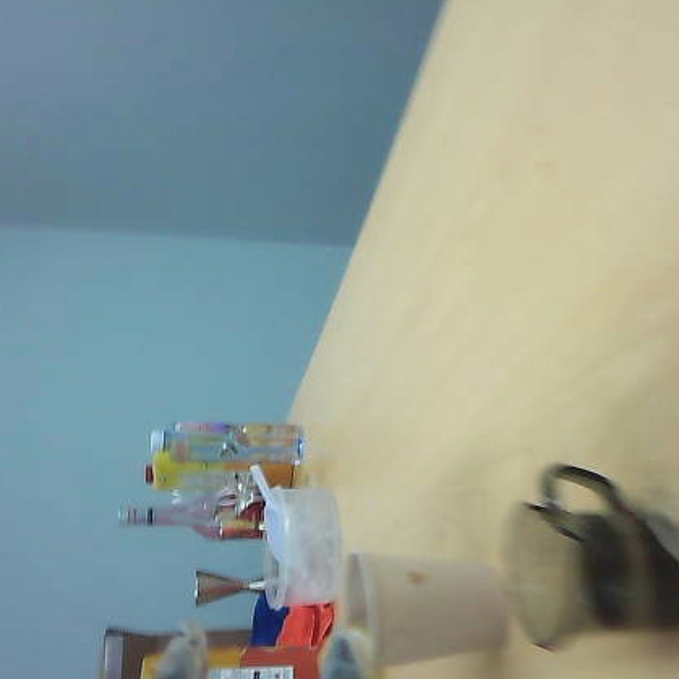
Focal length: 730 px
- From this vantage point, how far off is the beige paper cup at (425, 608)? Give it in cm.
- 45.2 centimeters
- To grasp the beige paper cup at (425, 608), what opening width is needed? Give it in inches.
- 2.4 inches
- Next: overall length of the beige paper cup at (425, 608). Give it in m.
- 0.109 meters
